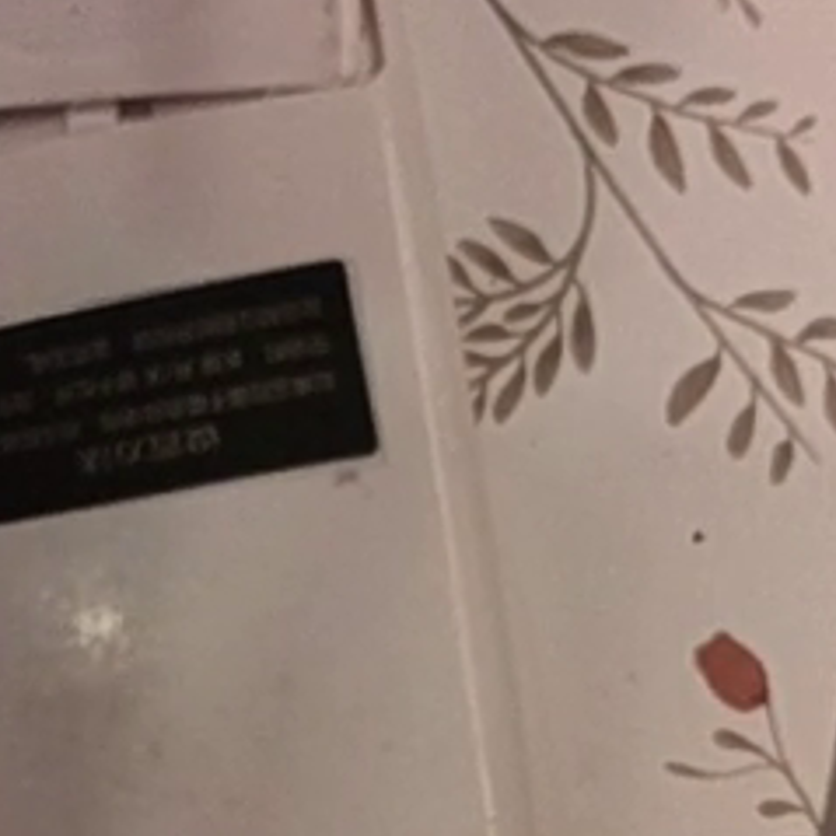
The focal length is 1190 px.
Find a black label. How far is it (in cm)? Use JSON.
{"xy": [222, 379], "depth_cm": 9.6}
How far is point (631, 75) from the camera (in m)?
0.12
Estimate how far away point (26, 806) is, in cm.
9.5
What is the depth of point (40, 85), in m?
0.10
